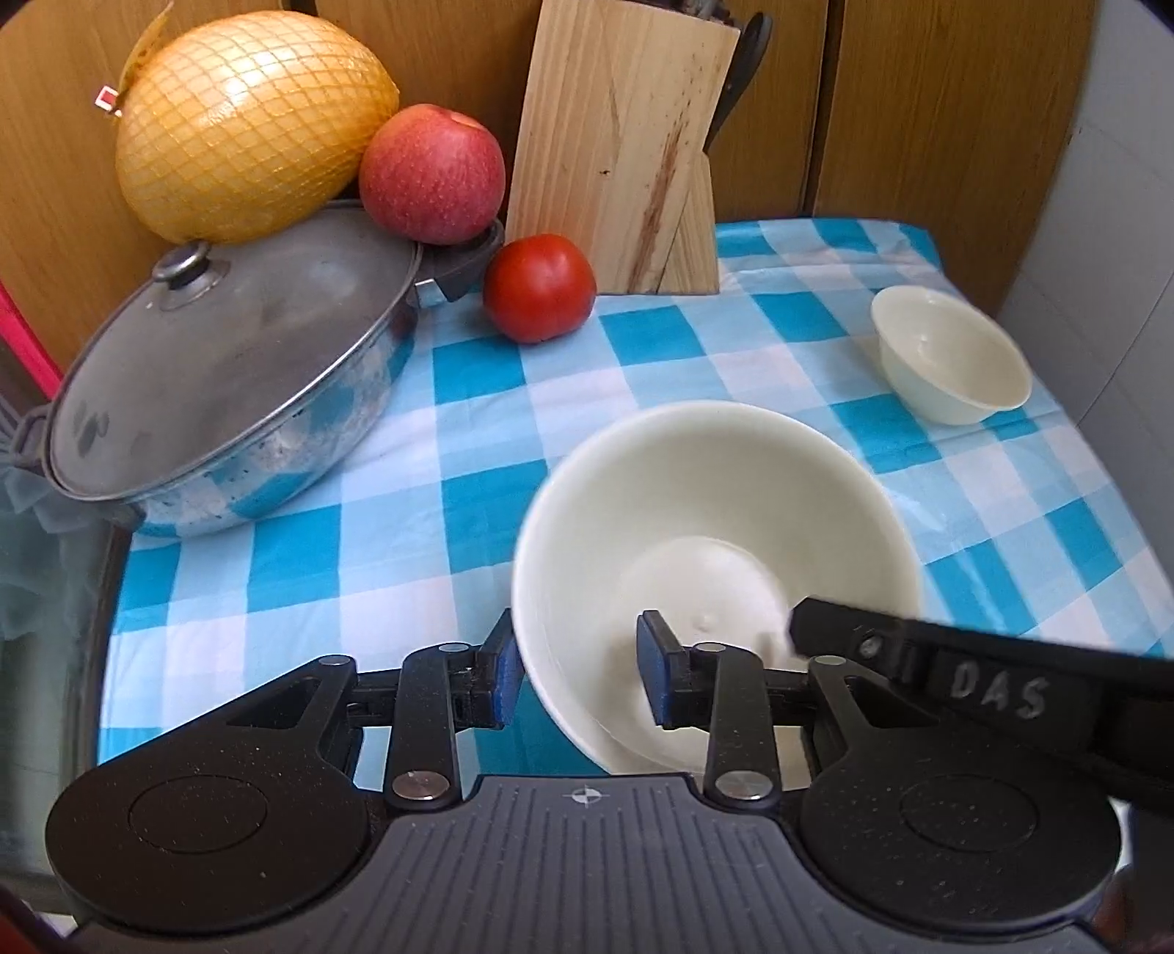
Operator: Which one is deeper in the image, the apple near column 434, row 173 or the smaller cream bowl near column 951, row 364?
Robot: The smaller cream bowl is the farther one.
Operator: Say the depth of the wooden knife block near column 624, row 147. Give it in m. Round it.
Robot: It's 0.28 m away.
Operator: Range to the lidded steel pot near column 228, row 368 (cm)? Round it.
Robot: Somewhere near 20 cm.
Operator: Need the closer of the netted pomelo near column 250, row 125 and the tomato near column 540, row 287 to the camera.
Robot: Going with the netted pomelo.
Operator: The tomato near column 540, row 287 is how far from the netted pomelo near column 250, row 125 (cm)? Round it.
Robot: Around 19 cm.
